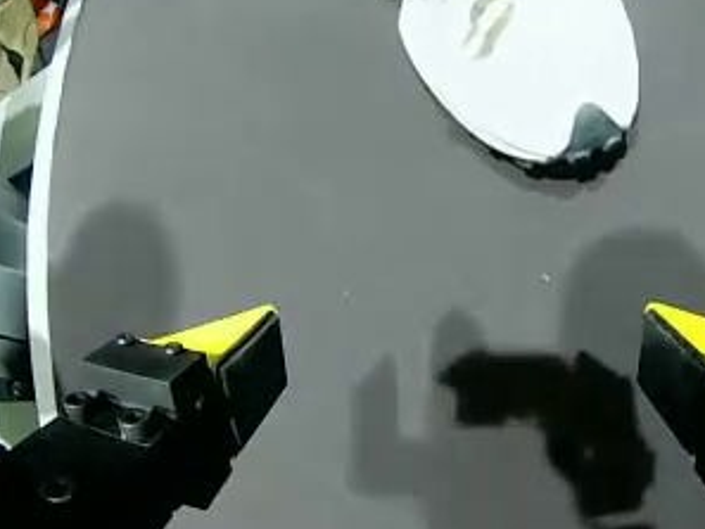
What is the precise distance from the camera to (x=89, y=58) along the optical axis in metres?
0.399

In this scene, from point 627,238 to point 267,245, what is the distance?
0.619 feet

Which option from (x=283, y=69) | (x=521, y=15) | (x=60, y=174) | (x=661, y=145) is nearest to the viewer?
(x=521, y=15)

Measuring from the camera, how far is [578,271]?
0.711 feet

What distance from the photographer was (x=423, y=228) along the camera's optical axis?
0.249 meters

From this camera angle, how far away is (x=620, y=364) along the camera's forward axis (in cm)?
20.3

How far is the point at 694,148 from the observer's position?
20.2 cm

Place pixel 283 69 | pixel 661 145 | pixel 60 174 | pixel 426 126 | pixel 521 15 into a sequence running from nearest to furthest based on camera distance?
1. pixel 521 15
2. pixel 661 145
3. pixel 426 126
4. pixel 283 69
5. pixel 60 174

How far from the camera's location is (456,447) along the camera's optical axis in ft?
0.738

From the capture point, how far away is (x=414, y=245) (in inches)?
9.80

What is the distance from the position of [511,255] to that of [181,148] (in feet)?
0.734

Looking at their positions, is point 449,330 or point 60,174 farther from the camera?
point 60,174

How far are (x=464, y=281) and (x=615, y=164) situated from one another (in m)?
0.094

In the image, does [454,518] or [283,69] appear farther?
[283,69]

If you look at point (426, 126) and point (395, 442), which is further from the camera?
point (426, 126)

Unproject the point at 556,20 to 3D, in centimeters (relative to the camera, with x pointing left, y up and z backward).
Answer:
(-8.2, 9.8, -17.4)

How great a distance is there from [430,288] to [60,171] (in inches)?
12.98

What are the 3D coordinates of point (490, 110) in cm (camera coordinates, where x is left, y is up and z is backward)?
(-5.8, 6.6, -20.2)

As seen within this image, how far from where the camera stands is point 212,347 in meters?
0.097

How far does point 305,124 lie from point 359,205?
0.063 metres

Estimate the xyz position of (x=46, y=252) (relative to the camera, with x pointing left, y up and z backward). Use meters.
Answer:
(0.258, -0.008, -0.368)

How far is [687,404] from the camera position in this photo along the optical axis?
0.088m

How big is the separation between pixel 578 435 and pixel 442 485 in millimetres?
67
